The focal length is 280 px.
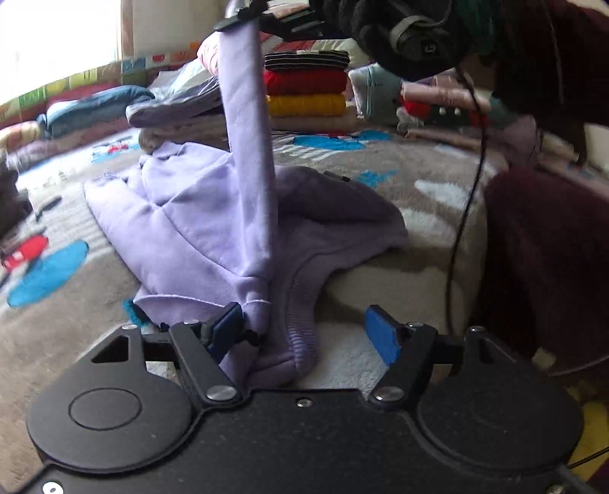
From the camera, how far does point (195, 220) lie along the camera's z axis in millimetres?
214

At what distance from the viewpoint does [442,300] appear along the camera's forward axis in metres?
0.180

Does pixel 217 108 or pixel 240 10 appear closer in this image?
pixel 240 10

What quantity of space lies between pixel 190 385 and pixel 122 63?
6.171 ft

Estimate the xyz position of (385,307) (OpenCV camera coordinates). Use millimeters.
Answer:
(51, 41, 173)

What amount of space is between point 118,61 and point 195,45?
579mm

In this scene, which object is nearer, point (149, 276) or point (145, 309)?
point (145, 309)

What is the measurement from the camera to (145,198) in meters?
0.275

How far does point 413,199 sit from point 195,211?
22.4cm

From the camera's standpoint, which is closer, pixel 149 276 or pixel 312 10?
pixel 149 276

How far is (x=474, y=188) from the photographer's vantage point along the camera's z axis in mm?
332

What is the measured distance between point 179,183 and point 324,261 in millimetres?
197

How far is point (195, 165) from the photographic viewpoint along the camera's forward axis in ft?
1.085

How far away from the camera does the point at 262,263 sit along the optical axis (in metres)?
0.164

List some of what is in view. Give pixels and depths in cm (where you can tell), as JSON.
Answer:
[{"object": "ribbed hem", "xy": [300, 334], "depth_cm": 14.1}, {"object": "lilac sweatshirt", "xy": [183, 212], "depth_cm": 22.1}, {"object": "cartoon-print blanket", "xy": [381, 277], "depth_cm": 19.5}, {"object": "black cable", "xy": [471, 197]}]

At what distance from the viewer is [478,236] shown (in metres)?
0.263

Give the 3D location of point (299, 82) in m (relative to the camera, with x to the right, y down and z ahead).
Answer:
(-0.014, -0.349, 0.540)

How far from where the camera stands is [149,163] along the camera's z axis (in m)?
0.335
